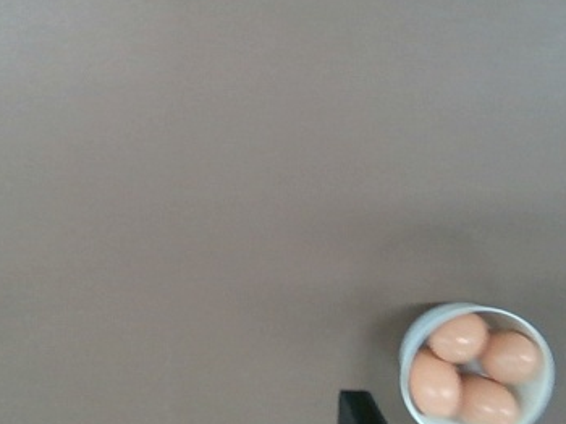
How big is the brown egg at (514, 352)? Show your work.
True size ≈ 4.2 cm
Edges: (500, 381), (523, 335)
Size in pixels = sqrt((523 - 500)^2 + (381 - 335)^2) = 51 px
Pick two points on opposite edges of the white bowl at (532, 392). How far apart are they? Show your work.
True size ≈ 12.6 cm
Edges: (400, 375), (553, 375)
Size in pixels = 553 - 400 = 153 px
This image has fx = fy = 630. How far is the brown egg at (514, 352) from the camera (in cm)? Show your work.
Depth = focal length * true size / size in pixels = 630 * 4.2 / 51 = 51.9 cm
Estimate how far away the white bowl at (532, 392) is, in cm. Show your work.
Depth = focal length * true size / size in pixels = 630 * 12.6 / 153 = 51.9 cm
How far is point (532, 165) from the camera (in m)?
0.516
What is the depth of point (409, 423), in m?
0.551
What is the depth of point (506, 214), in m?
0.522
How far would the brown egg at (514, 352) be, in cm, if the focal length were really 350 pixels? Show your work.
Depth = focal length * true size / size in pixels = 350 * 4.2 / 51 = 28.8 cm
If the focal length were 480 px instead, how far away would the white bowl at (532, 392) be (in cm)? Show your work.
Depth = focal length * true size / size in pixels = 480 * 12.6 / 153 = 39.5 cm
